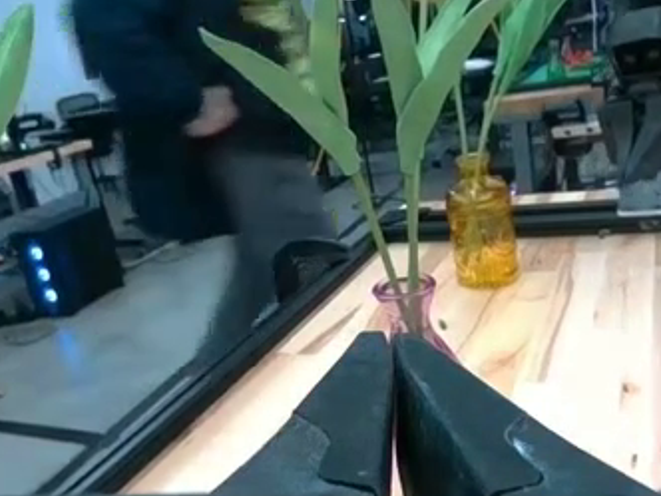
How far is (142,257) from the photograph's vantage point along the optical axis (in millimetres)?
4410

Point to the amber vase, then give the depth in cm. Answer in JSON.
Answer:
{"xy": [480, 222], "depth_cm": 62.7}

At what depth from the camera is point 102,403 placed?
2.503 meters

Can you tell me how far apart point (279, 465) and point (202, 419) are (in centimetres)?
46.2

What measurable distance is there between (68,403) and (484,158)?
2.379 meters

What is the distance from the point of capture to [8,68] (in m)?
0.186

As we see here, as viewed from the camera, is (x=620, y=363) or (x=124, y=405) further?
(x=124, y=405)

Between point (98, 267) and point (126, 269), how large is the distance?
1.546 feet

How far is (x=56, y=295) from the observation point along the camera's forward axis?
11.618 ft

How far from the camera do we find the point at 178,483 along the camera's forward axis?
1.398ft

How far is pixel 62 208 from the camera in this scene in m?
3.746

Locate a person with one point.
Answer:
(192, 68)

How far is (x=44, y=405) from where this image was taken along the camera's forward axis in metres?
2.577

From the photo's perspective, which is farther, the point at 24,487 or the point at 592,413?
the point at 24,487

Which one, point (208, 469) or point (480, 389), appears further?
point (208, 469)

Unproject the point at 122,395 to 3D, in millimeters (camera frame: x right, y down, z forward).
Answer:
(-820, 581, 2528)

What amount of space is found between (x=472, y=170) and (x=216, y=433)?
13.53 inches

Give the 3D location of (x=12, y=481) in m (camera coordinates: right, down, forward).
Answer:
(-1.034, 0.758, 2.074)

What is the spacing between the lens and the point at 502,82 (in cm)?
59.4
